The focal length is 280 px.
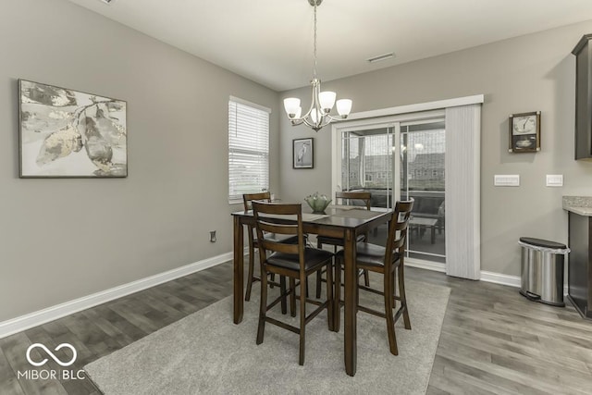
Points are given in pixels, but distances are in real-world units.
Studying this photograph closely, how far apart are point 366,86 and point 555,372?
366 cm

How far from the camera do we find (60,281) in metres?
2.51

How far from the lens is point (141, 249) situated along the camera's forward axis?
3117 millimetres

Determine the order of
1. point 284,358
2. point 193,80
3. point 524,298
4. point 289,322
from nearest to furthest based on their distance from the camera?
point 284,358, point 289,322, point 524,298, point 193,80

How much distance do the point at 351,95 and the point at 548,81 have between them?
226 centimetres

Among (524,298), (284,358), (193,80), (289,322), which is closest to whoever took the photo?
(284,358)

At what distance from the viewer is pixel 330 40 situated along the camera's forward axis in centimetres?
319

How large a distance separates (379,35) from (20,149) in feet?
11.6

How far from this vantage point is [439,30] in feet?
9.81

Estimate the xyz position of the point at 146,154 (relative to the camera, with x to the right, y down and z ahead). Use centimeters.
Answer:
(-167, -49, 314)

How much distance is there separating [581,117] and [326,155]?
294 cm

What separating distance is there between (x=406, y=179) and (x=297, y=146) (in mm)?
1923

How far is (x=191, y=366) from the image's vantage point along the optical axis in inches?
71.7

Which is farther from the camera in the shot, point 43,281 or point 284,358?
point 43,281

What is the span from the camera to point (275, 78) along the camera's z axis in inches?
172

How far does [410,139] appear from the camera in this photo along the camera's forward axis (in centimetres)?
386

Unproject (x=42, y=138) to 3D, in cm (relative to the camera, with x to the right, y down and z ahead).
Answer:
(-212, -50, 235)

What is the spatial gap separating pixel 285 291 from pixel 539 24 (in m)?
3.66

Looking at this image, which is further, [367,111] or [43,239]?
[367,111]

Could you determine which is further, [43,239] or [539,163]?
[539,163]

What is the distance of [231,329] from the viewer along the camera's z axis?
89.1 inches

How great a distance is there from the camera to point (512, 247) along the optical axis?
3.20 metres

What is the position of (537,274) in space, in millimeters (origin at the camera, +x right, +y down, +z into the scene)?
(2371, 753, 2750)
